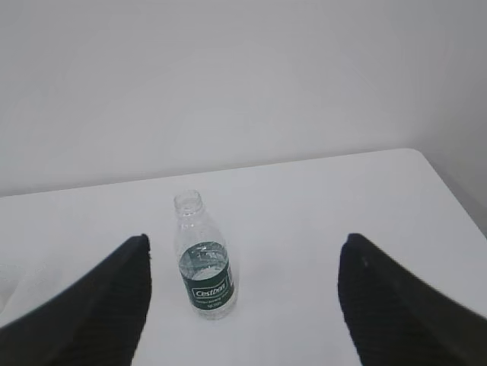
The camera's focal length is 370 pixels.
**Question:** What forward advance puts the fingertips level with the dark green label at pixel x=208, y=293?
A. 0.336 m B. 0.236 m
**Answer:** B

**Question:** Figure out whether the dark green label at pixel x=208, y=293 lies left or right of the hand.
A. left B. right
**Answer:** A

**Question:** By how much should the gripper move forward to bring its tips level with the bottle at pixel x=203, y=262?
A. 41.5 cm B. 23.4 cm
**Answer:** B

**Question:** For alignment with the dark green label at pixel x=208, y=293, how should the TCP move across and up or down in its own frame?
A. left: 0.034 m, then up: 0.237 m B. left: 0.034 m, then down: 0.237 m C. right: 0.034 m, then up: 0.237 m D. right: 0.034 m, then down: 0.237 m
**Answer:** B

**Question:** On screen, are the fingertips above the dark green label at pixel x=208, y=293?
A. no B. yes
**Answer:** B

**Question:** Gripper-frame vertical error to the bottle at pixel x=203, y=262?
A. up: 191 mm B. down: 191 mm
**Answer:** B

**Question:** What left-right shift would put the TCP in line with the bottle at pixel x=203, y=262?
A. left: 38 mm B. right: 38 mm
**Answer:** A

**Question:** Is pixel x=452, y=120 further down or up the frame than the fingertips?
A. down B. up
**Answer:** B

